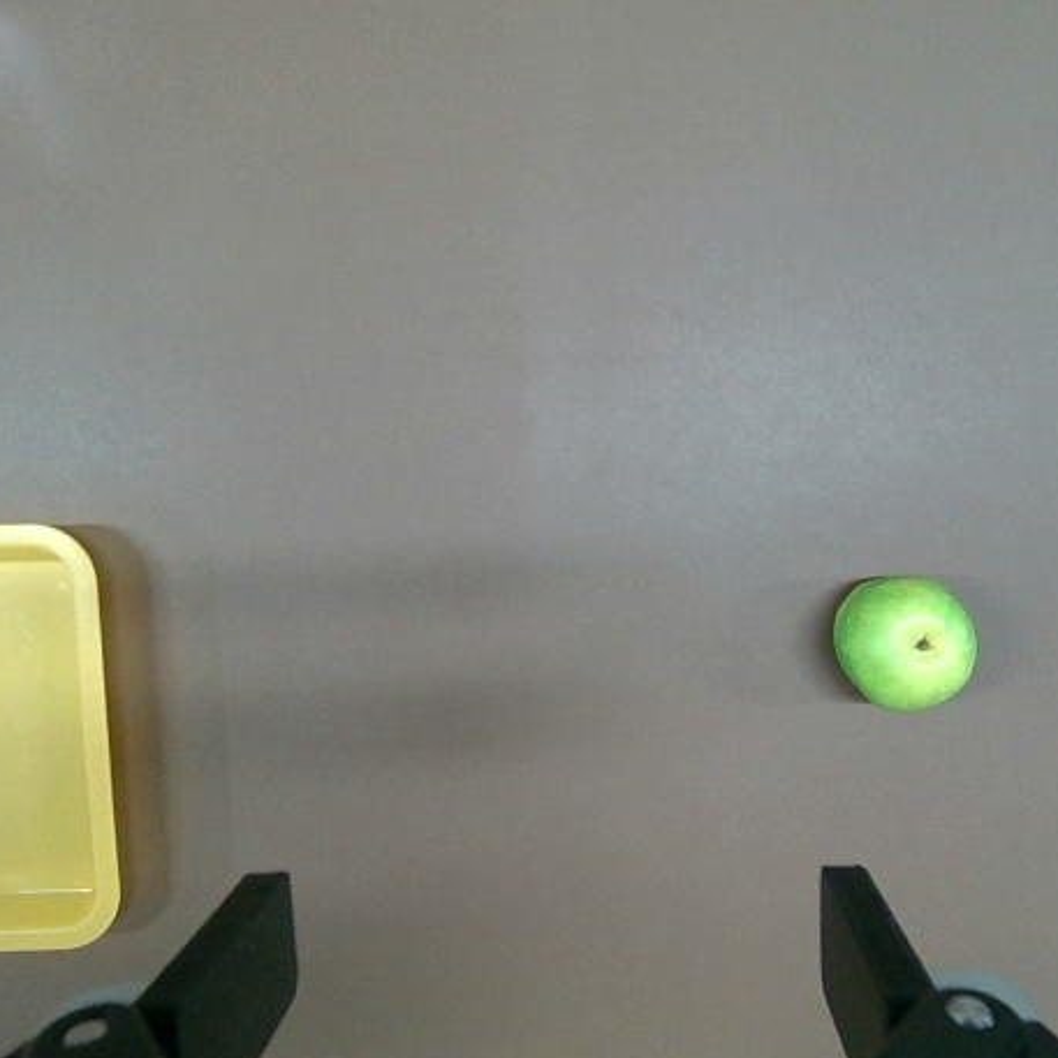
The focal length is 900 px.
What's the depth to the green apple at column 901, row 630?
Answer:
about 49.8cm
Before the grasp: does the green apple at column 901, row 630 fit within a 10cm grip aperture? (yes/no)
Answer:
yes
